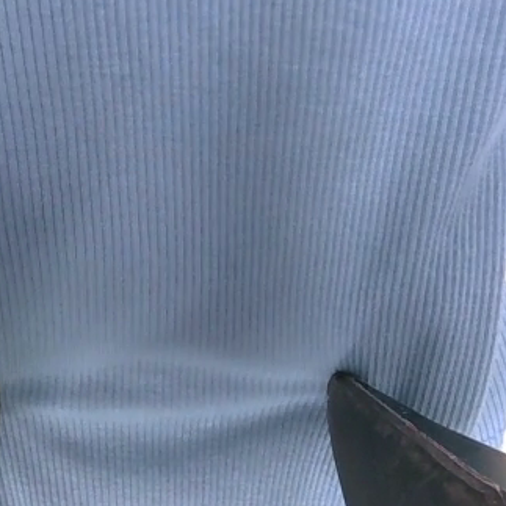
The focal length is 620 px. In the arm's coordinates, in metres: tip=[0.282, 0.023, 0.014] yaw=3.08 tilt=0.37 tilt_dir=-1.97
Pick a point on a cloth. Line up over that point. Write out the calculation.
Cloth: pixel (149, 179)
Where the gripper would land: (161, 392)
Error right in the picture ≈ -0.004 m
Error up in the picture ≈ 0.057 m
Picture right, in the arm's axes = (cos(yaw), sin(yaw)) = (cos(3.08), sin(3.08)) = (-0.998, 0.062)
Picture up, in the arm's axes = (-sin(yaw), cos(yaw)) = (-0.062, -0.998)
Move = error right × picture right + error up × picture up = -0.004 × (-0.998, 0.062) + 0.057 × (-0.062, -0.998) = (0.000, -0.057) m
Goal = tip + move = (0.282, 0.023) + (0.000, -0.057) = (0.282, -0.034) m
Distance to move = √(0.000² + (-0.057)²) = 0.057 m
Lined up before moving (within 0.02 m)? 0.057 ≥ 0.02, so no
